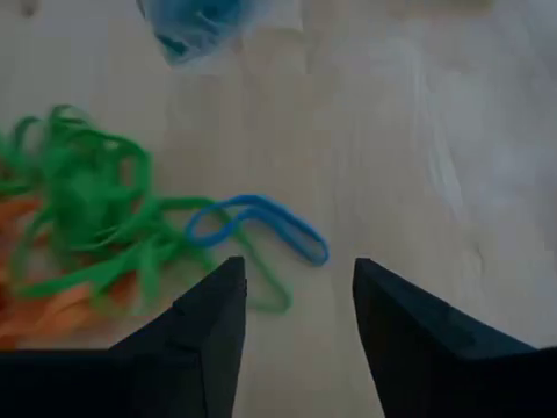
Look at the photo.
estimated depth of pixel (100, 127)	8 in
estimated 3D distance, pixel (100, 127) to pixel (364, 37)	8 in
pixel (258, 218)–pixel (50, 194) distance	4 in
